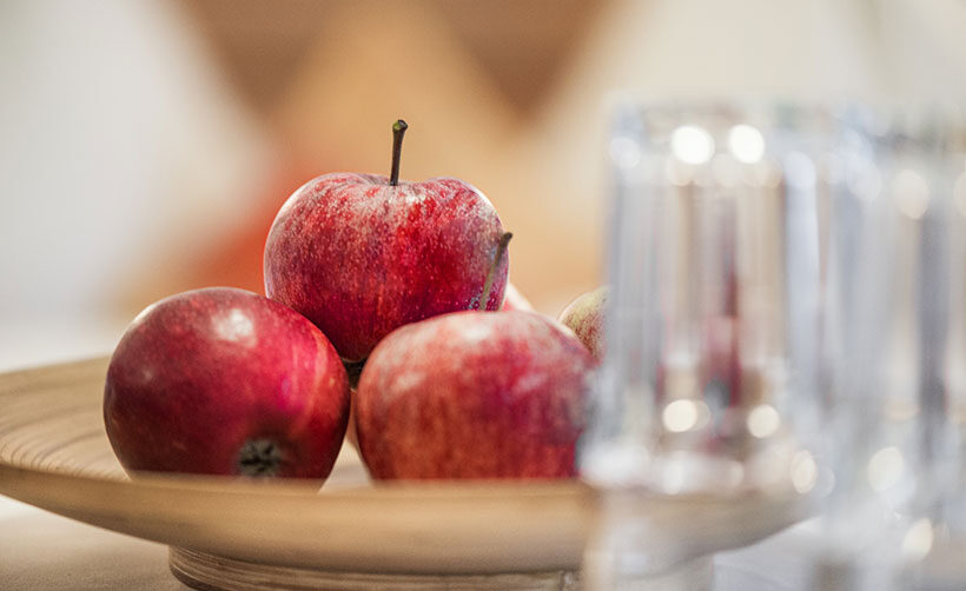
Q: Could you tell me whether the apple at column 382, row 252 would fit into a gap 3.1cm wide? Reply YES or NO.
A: NO
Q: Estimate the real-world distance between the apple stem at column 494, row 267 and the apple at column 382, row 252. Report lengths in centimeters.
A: 3.3
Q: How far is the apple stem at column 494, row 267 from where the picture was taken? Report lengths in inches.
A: 20.7
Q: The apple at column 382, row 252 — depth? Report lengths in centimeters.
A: 52.4
